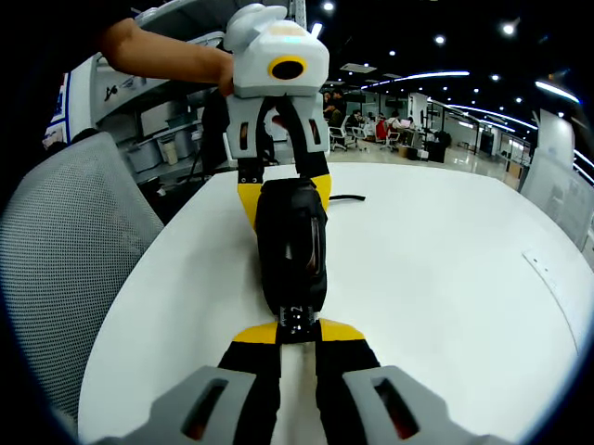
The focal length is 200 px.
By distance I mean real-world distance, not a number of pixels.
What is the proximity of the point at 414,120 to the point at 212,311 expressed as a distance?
6.260m

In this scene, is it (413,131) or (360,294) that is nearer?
(360,294)

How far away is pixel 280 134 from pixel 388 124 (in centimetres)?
420.0

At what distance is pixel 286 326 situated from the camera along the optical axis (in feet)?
0.381

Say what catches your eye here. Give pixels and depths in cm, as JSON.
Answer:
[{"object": "hook", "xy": [295, 320], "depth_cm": 11.9}]

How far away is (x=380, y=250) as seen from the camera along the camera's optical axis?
0.202 metres

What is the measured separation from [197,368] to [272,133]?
3.982 ft

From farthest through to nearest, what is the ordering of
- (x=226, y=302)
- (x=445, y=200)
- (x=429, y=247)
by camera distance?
(x=445, y=200) → (x=429, y=247) → (x=226, y=302)

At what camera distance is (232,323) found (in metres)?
0.135

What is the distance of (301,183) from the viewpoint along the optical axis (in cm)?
13.4

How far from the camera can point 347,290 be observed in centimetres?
16.0

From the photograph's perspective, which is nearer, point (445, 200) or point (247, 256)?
point (247, 256)

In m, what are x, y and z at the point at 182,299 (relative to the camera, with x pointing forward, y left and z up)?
(0.150, 0.110, -0.066)

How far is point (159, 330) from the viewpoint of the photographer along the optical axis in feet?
0.387

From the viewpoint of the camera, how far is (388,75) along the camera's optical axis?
3.881 meters

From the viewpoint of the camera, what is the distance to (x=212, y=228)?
0.253 m

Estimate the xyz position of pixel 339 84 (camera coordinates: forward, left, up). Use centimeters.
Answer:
(462.2, -113.1, 430.0)

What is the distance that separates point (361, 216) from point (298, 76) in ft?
0.648
